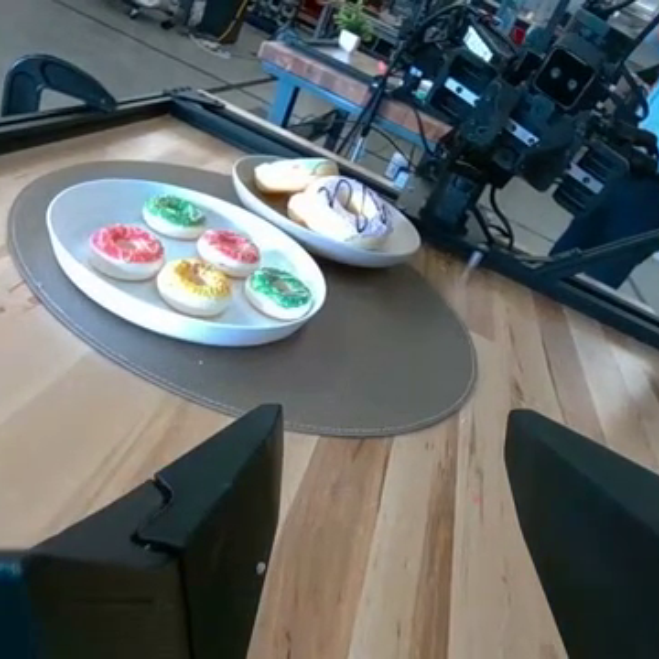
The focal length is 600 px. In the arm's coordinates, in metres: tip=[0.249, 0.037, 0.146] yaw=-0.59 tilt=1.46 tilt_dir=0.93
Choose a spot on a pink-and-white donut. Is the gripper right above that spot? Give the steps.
Pink-and-white donut: pixel (127, 253)
Spot straight below the gripper: below the picture
Offset right in the picture ≈ -0.128 m
Offset up in the picture ≈ 0.288 m
Picture right, in the arm's axes = (cos(yaw), sin(yaw)) = (cos(-0.59), sin(-0.59)) = (0.831, -0.556)
Picture up, in the arm's axes = (-sin(yaw), cos(yaw)) = (0.556, 0.831)
Move = offset right × picture right + offset up × picture up = -0.128 × (0.831, -0.556) + 0.288 × (0.556, 0.831) = (0.054, 0.310) m
Target = tip + move = (0.249, 0.037) + (0.054, 0.310) = (0.303, 0.347) m
Length of the move = √(0.054² + 0.310²) = 0.315 m
Lined up (within 0.02 m)? 0.315 ≥ 0.02, so no
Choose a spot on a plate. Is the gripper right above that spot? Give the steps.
Plate: pixel (103, 202)
Spot straight below the gripper: below the picture
Offset right in the picture ≈ -0.170 m
Offset up in the picture ≈ 0.358 m
Picture right, in the arm's axes = (cos(yaw), sin(yaw)) = (cos(-0.59), sin(-0.59)) = (0.831, -0.556)
Picture up, in the arm's axes = (-sin(yaw), cos(yaw)) = (0.556, 0.831)
Move = offset right × picture right + offset up × picture up = -0.170 × (0.831, -0.556) + 0.358 × (0.556, 0.831) = (0.058, 0.392) m
Target = tip + move = (0.249, 0.037) + (0.058, 0.392) = (0.307, 0.429) m
Length of the move = √(0.058² + 0.392²) = 0.396 m
Lined up (within 0.02 m)? 0.396 ≥ 0.02, so no
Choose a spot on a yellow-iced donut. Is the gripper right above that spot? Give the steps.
Yellow-iced donut: pixel (193, 282)
Spot straight below the gripper: below the picture
Offset right in the picture ≈ -0.080 m
Offset up in the picture ≈ 0.286 m
Picture right, in the arm's axes = (cos(yaw), sin(yaw)) = (cos(-0.59), sin(-0.59)) = (0.831, -0.556)
Picture up, in the arm's axes = (-sin(yaw), cos(yaw)) = (0.556, 0.831)
Move = offset right × picture right + offset up × picture up = -0.080 × (0.831, -0.556) + 0.286 × (0.556, 0.831) = (0.093, 0.282) m
Target = tip + move = (0.249, 0.037) + (0.093, 0.282) = (0.342, 0.319) m
Length of the move = √(0.093² + 0.282²) = 0.297 m
Lined up (within 0.02 m)? 0.297 ≥ 0.02, so no
